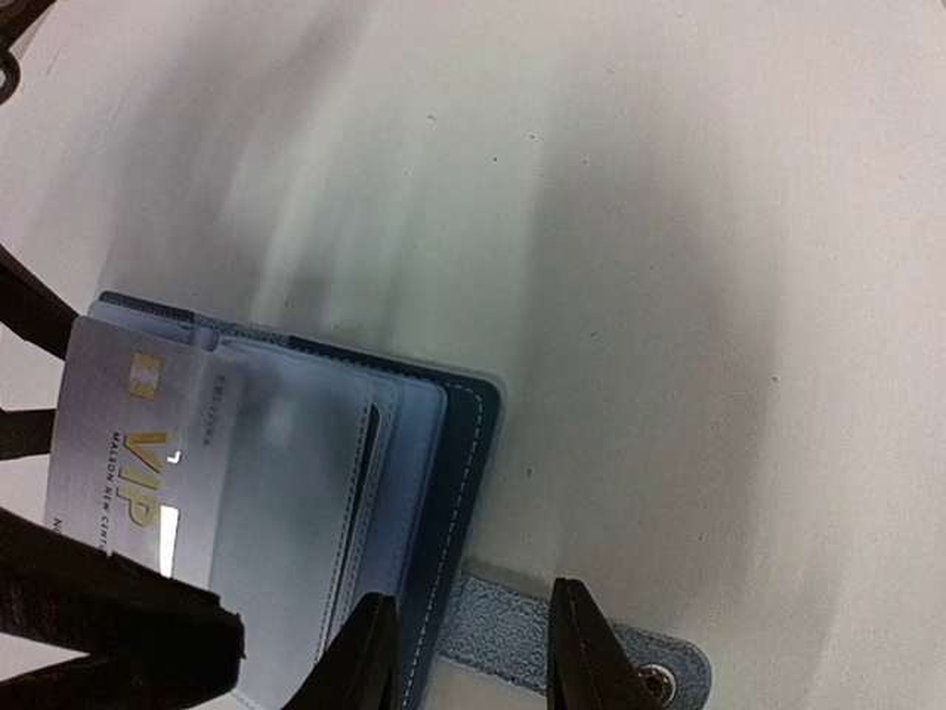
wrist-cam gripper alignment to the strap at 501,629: right 0.9cm, then down 1.0cm
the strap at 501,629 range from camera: 10.1cm
